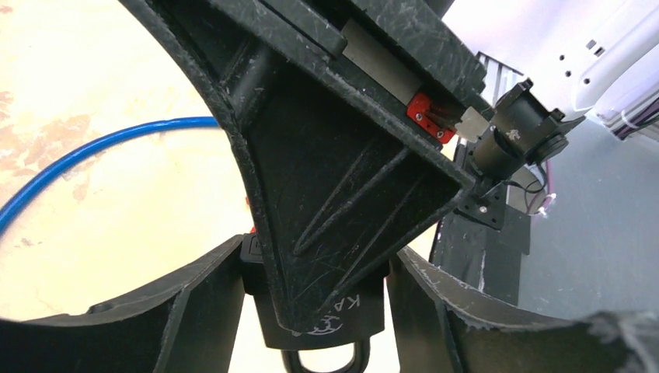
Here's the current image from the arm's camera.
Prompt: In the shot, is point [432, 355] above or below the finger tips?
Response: Below.

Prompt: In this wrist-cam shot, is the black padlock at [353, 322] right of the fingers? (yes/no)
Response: Yes.

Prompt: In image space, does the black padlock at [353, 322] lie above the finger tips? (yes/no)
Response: No.

